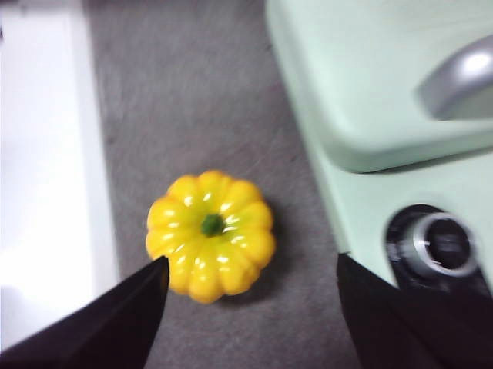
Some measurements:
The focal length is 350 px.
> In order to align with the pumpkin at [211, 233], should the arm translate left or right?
left
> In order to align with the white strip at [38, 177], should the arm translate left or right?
left
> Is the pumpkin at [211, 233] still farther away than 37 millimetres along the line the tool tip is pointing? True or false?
true
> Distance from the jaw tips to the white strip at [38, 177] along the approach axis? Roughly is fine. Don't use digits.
one hundred forty-four millimetres
